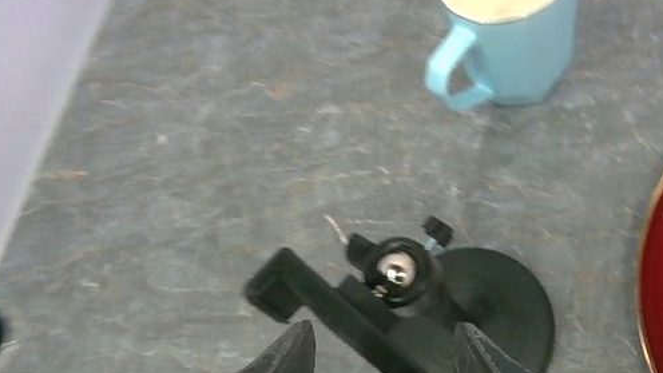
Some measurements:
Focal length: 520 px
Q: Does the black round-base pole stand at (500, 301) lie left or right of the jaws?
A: Right.
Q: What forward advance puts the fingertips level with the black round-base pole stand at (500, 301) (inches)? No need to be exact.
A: About 5 inches.
